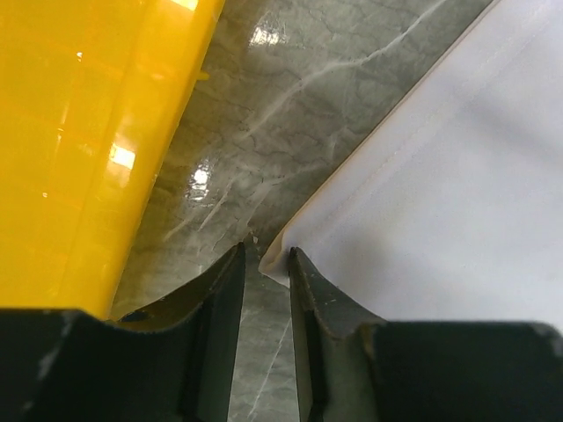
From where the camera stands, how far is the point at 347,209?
14.8cm

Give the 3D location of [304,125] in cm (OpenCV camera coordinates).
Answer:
(1.0, -3.4, 13.4)

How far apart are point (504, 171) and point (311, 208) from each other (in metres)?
0.083

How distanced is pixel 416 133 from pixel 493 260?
0.074 metres

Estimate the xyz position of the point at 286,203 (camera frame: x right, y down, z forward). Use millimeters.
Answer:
(3, -4, 145)

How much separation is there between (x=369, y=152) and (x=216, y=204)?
66 millimetres

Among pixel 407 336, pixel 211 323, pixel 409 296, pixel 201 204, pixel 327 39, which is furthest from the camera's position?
pixel 409 296

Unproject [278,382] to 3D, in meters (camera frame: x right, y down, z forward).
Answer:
(-0.001, 0.090, 0.182)

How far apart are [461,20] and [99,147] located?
142 millimetres

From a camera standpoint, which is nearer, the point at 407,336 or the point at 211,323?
the point at 407,336

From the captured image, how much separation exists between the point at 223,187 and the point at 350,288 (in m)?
0.075

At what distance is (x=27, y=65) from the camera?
12.0 cm

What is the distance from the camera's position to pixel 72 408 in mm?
35

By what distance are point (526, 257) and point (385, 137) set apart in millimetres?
92

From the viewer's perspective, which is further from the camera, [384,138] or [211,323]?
[384,138]

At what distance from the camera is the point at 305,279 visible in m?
0.104

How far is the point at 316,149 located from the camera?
0.138 m

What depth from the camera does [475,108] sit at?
0.134 metres

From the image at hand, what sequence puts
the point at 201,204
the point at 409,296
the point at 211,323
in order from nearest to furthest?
the point at 211,323 → the point at 201,204 → the point at 409,296

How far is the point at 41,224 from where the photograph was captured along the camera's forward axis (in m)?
0.142

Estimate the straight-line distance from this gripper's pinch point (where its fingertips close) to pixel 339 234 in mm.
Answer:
33

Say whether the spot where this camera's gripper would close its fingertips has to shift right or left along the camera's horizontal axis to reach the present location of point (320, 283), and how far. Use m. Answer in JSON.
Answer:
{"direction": "right", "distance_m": 0.018}

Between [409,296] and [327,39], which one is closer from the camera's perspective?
[327,39]

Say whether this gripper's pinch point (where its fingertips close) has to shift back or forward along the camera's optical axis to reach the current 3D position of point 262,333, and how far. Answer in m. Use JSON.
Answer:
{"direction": "forward", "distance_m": 0.020}

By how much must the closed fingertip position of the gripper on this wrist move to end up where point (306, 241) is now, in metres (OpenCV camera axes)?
(0.017, -0.005, 0.003)

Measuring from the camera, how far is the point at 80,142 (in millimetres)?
130

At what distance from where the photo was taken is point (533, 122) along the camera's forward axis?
5.39 inches
